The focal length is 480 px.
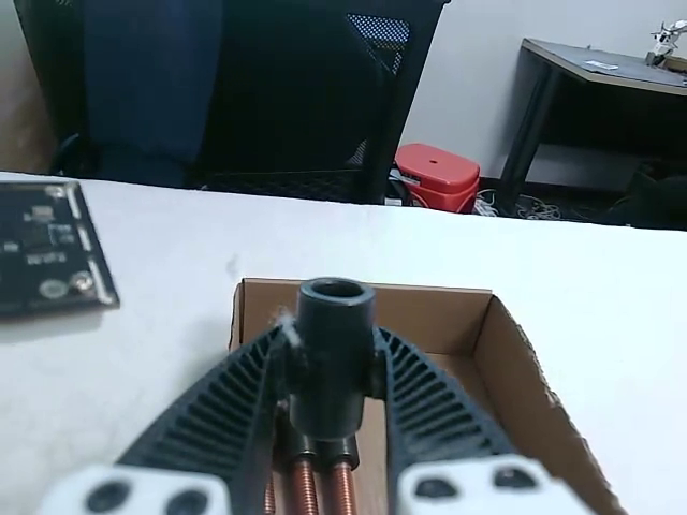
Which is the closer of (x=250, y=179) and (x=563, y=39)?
(x=250, y=179)

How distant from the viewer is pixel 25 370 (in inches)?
10.02

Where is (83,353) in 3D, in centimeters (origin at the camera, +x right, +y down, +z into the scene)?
(-15.0, 5.3, 26.9)

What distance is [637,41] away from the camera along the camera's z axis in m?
1.71

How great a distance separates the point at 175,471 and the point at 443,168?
1.28 m

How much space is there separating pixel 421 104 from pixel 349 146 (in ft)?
3.99

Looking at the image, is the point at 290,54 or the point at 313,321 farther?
the point at 290,54

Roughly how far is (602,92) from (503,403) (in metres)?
1.69

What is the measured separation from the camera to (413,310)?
0.939 ft

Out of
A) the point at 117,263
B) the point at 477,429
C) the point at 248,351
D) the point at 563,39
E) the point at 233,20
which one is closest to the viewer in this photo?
the point at 477,429

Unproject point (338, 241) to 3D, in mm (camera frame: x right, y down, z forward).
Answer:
(-13, -13, 400)

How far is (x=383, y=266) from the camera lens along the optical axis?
0.38 m

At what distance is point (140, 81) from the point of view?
0.43m

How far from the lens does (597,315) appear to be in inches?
14.47

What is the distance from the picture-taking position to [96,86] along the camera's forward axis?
436 millimetres

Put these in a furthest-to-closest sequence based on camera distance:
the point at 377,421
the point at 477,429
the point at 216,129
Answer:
the point at 216,129 > the point at 377,421 > the point at 477,429

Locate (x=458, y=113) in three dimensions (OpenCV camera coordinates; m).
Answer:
(0.387, -0.535, 1.790)

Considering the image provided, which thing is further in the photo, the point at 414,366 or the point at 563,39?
the point at 563,39

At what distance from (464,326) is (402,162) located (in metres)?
1.03

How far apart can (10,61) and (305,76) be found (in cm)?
95.7

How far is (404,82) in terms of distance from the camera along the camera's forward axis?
57.7 cm

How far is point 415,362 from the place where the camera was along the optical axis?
116 mm

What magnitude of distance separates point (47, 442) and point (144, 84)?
322mm
